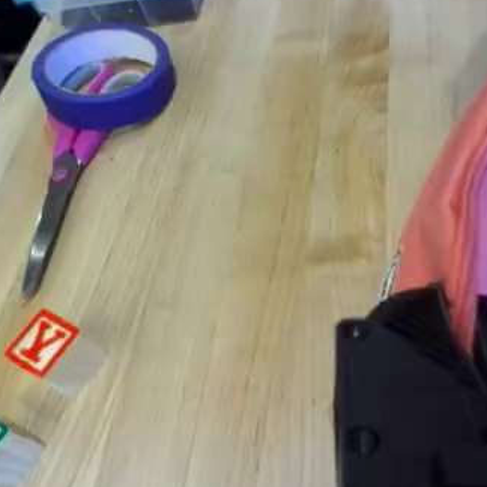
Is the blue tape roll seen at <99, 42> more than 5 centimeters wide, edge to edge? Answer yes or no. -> Yes.
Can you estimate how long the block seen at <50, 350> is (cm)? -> 4.1
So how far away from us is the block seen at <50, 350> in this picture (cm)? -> 27.4
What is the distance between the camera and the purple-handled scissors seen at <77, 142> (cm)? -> 38.7
